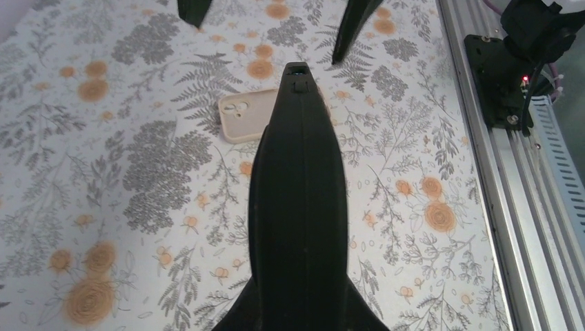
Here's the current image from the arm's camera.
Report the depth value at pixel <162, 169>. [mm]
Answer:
369 mm
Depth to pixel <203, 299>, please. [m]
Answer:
0.306 m
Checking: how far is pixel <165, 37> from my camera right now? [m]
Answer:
0.476 m
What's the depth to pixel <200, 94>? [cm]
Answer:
42.9 cm
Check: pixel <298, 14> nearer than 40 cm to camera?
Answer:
no
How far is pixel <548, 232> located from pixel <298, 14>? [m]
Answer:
0.501 m
